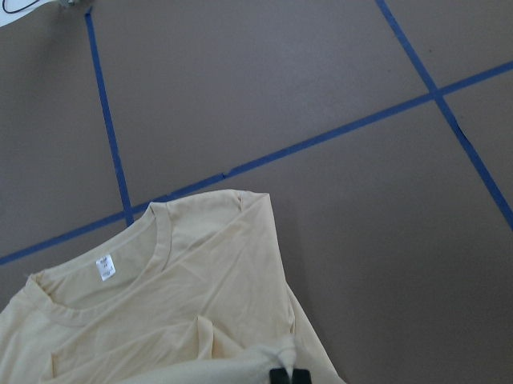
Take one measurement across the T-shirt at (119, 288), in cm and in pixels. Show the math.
True span ~ 31.8 cm
Edge pixels: (16, 294), (284, 280)
Span in the image = sqrt((284 - 16)**2 + (294 - 280)**2) = 268 px
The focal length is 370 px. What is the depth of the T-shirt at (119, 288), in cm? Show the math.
Depth = focal length * true span / span in the image = 370 * 31.8 / 268 = 43.9 cm
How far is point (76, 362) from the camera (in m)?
0.398
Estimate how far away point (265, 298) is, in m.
0.392
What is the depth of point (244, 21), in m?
0.521
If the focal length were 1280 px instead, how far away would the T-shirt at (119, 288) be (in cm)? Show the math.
Depth = focal length * true span / span in the image = 1280 * 31.8 / 268 = 151.9 cm
